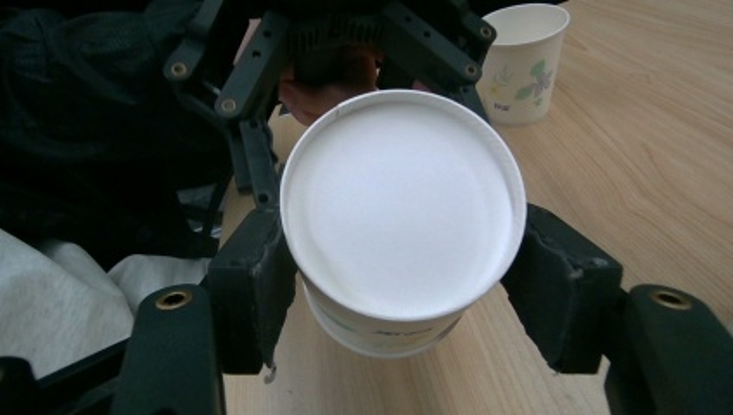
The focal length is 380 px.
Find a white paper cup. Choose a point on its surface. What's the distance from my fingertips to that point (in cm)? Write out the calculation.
Where the fingertips would meet: pixel (395, 229), depth ≈ 11.2 cm
White paper cup: pixel (403, 203), depth ≈ 8.6 cm
Forward = object depth - fingertip depth = 8.6 - 11.2 = -2.6 cm
Right of the fingertips ≈ 0.0 cm
Down from the fingertips ≈ -0.7 cm
Straight-line distance = √(forward² + right² + down²) = √((-2.6)² + 0.0² + (-0.7)²) = 2.7 cm
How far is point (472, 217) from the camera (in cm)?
8.4
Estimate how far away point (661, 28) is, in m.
0.38
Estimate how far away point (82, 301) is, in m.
0.26
